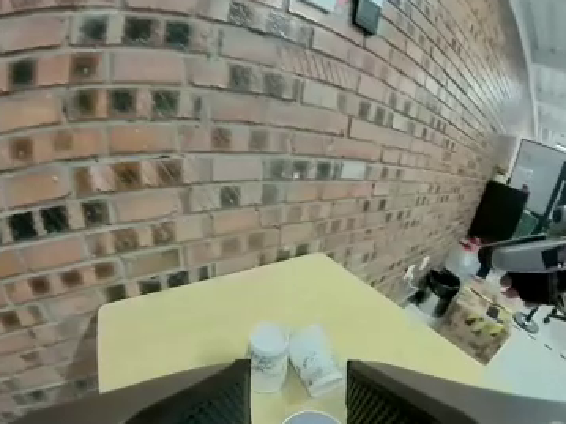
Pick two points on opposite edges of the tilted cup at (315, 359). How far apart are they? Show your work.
Actual size ≈ 6.2 cm
Edge pixels: (293, 368), (333, 353)
Size in the image = √((333 - 293)² + (368 - 353)²) = 43 px
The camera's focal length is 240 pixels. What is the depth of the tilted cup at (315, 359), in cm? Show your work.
Depth = focal length · actual size / size in the image = 240 · 6.2 / 43 = 34.6 cm
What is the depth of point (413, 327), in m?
0.485
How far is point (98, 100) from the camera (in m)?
0.269
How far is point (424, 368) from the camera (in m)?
0.385
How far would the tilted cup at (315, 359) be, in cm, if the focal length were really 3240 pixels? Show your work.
Depth = focal length · actual size / size in the image = 3240 · 6.2 / 43 = 467.2 cm
